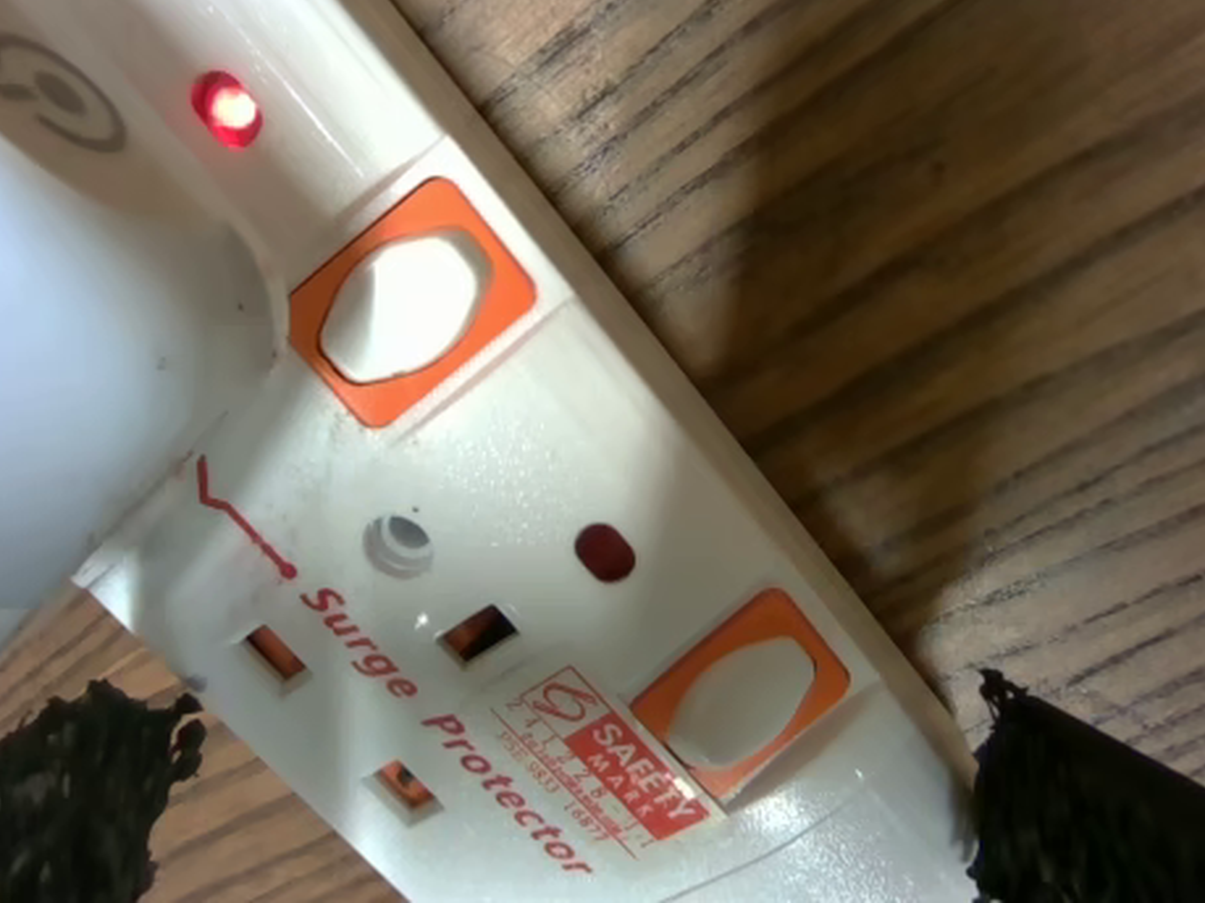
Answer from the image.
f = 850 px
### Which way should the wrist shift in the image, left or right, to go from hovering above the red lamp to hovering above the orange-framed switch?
right

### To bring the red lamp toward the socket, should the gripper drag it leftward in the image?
no

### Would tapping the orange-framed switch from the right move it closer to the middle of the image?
no

